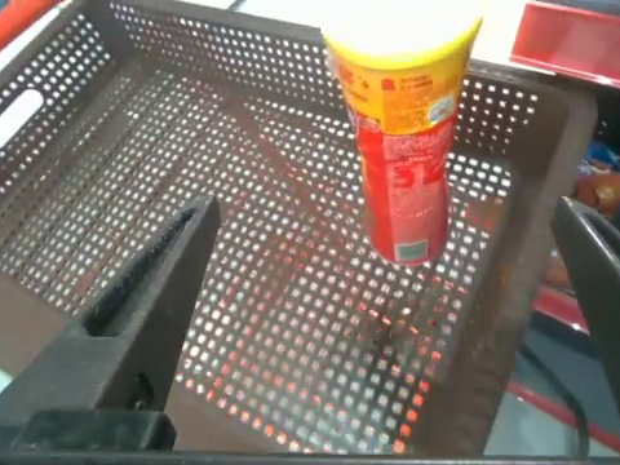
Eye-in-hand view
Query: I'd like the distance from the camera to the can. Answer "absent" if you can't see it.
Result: about 0.19 metres
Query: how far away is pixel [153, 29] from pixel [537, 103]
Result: about 0.39 metres
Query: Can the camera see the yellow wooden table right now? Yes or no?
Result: no
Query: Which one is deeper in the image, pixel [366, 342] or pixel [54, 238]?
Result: pixel [54, 238]
